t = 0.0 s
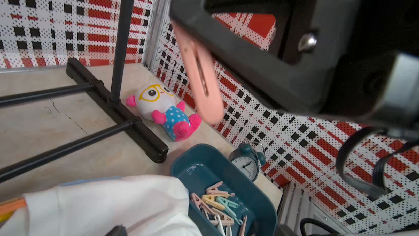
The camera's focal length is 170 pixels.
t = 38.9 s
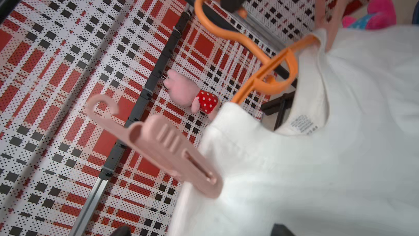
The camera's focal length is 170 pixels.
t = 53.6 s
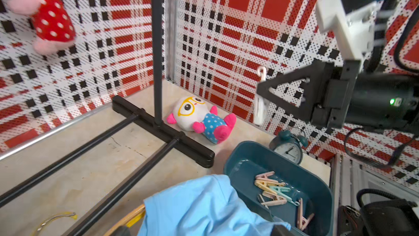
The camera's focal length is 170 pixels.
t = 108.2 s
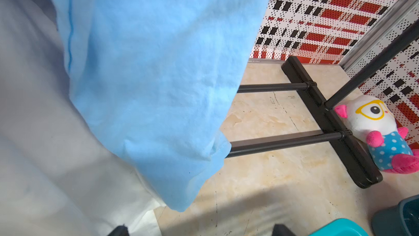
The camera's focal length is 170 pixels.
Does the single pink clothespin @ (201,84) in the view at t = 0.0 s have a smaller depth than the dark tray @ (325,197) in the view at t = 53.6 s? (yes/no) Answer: Yes.
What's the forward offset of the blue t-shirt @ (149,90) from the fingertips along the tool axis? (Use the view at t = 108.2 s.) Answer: 6.6 cm.
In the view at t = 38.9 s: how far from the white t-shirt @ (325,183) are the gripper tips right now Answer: 9.1 cm.
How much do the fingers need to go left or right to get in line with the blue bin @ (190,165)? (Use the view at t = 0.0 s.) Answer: 2.3 cm left.
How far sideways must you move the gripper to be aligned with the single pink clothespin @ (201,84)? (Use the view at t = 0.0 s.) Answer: 0.1 cm right.
